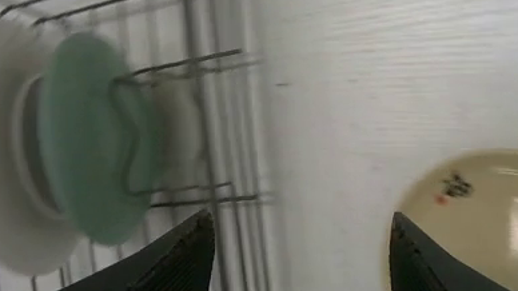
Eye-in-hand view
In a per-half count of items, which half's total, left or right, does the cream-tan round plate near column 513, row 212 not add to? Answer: left
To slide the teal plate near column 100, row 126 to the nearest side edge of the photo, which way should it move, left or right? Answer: left
